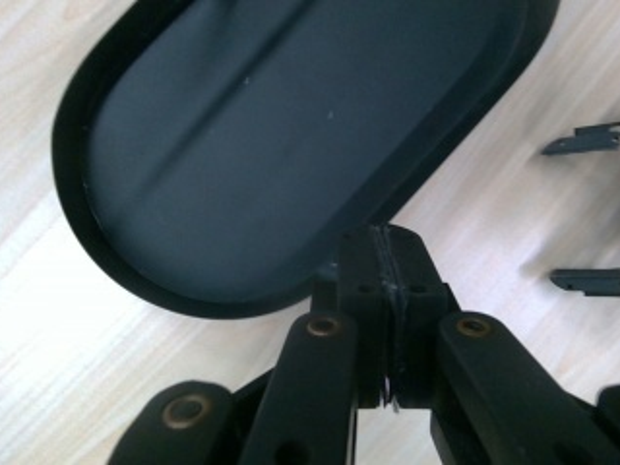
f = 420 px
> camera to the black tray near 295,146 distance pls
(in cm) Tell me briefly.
23.5 cm from the camera.
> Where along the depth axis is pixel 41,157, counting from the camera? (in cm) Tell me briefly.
It's 21.8 cm away.
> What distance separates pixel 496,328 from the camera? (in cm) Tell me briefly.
The camera is 7.1 cm from pixel 496,328.
